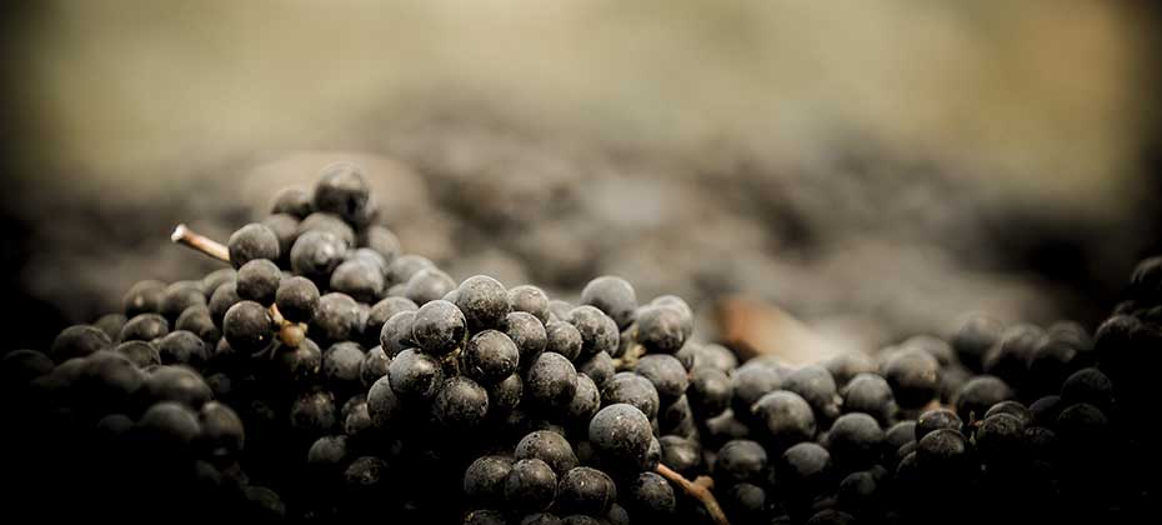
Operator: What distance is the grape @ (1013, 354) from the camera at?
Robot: The camera is 8.0 inches from the grape @ (1013, 354).
